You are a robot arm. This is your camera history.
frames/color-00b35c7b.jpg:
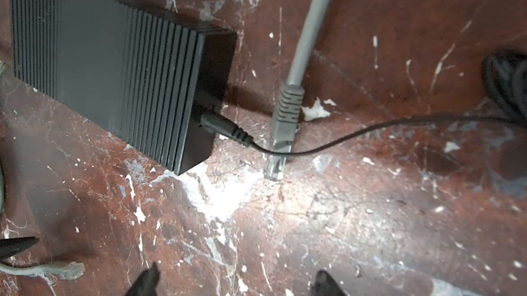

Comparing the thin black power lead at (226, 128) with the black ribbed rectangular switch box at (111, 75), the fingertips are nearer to the thin black power lead.
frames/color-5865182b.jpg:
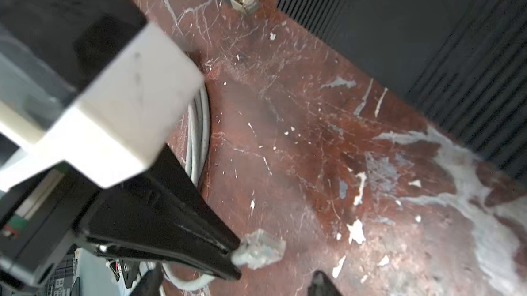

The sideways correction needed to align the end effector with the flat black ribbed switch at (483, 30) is 3.1 inches right.
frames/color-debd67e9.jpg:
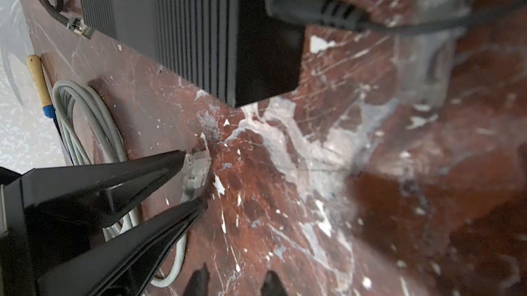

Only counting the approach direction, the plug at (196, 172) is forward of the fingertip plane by 2.8 inches.
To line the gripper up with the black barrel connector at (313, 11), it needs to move 0.8 inches right.
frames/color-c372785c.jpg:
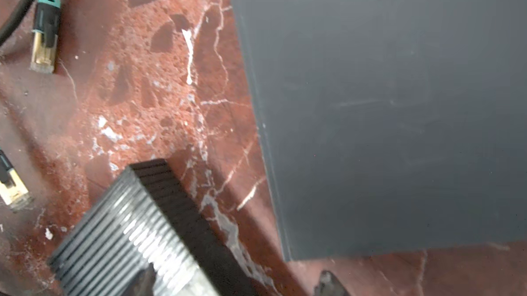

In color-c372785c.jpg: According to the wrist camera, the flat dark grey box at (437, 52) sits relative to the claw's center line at 2.4 inches up.
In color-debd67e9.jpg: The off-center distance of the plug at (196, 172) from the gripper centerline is 0.7 inches left.
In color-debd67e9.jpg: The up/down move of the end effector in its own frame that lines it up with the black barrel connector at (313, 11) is 3.0 inches up.
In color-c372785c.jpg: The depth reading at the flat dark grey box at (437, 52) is 3.7 inches.
